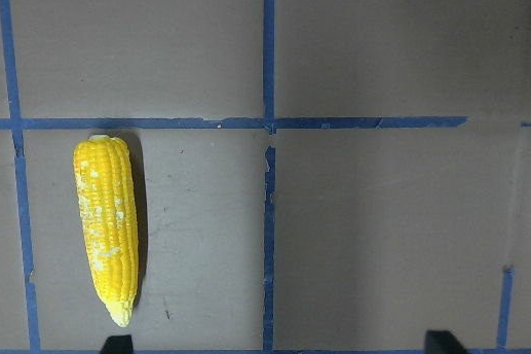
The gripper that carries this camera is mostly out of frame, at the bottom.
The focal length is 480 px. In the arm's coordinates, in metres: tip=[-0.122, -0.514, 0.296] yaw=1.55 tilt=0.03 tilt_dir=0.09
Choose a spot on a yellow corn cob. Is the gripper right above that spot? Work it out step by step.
Yellow corn cob: pixel (102, 158)
Where the gripper would land: (251, 188)
Offset right in the image ≈ -0.135 m
Offset up in the image ≈ 0.036 m
Image right, in the arm's axes = (cos(yaw), sin(yaw)) = (cos(1.55), sin(1.55)) = (0.021, 1.000)
Image up, in the arm's axes = (-sin(yaw), cos(yaw)) = (-1.000, 0.021)
Move = offset right × image right + offset up × image up = -0.135 × (0.021, 1.000) + 0.036 × (-1.000, 0.021) = (-0.039, -0.134) m
New position = tip + move = (-0.122, -0.514) + (-0.039, -0.134) = (-0.161, -0.648) m
Distance to move = √((-0.039)² + (-0.134)²) = 0.140 m
Lined up (within 0.02 m)? 0.140 ≥ 0.02, so no
